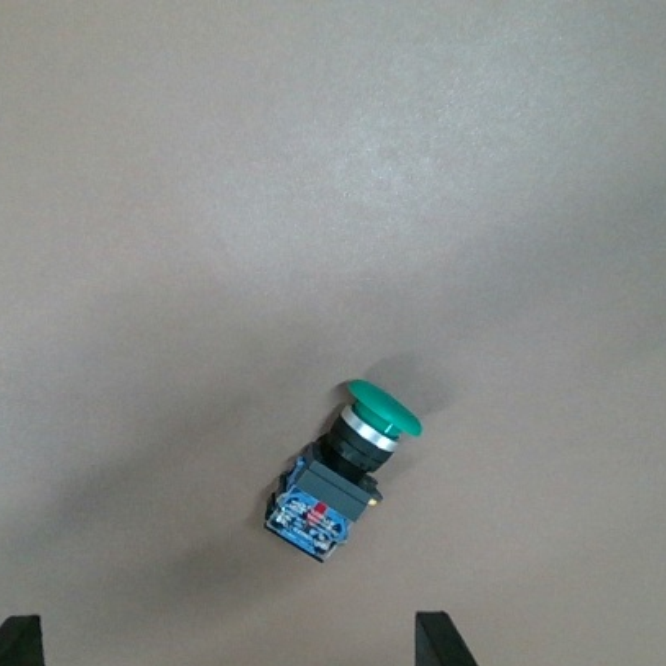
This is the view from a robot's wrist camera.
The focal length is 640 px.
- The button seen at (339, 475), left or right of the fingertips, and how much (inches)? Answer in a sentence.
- The lateral shift required before the jaws line up with the button seen at (339, 475) is 1.7 inches right.
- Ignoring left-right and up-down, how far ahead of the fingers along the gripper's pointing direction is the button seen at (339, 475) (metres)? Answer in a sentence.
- Depth-wise, along the approach, the button seen at (339, 475) lies in front of the fingers by 0.117 metres.
